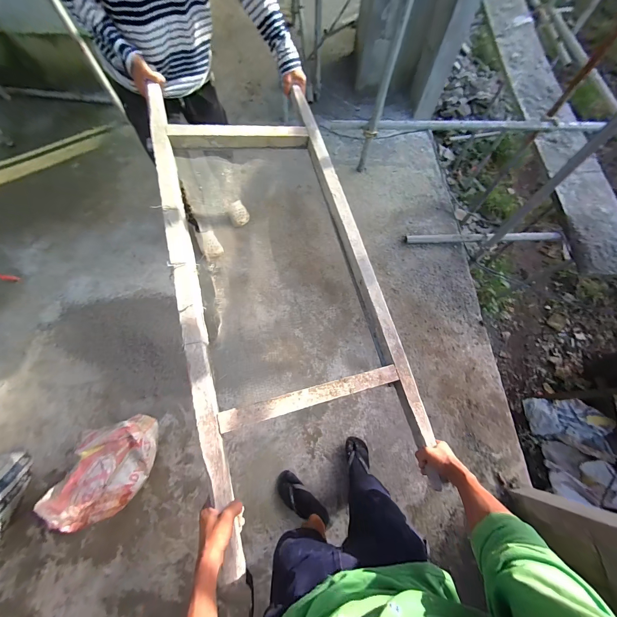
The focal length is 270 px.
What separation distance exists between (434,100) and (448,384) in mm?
2048

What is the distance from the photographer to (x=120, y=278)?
157.1cm

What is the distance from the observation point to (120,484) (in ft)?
3.313

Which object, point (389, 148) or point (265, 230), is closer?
point (265, 230)

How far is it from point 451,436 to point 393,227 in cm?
125.6

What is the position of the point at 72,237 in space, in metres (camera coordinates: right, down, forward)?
(-1.468, -0.443, 1.661)

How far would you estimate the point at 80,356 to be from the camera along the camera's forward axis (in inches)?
54.80

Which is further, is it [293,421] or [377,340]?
[293,421]

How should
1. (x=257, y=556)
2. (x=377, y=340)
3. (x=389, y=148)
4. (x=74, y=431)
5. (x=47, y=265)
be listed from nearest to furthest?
(x=377, y=340), (x=257, y=556), (x=74, y=431), (x=47, y=265), (x=389, y=148)

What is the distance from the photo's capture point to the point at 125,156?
1.934 m

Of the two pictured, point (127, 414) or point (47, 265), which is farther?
point (47, 265)

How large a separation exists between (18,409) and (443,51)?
3186mm

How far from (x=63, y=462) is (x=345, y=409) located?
129.3 centimetres

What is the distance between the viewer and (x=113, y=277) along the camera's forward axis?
61.94 inches

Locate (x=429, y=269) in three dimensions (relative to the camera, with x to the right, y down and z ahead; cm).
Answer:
(75.5, -24.2, 166.7)

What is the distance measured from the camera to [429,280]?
1.631 metres

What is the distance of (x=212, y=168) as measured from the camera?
85.3 centimetres

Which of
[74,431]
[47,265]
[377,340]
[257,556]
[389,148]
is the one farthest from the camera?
[389,148]

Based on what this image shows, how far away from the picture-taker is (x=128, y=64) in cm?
80.5

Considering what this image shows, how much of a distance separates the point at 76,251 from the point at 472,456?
2.443 m

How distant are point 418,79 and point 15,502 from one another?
3.445 m

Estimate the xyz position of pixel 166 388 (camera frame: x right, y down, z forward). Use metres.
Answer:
(-0.715, 0.404, 1.346)

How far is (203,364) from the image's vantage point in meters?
0.613
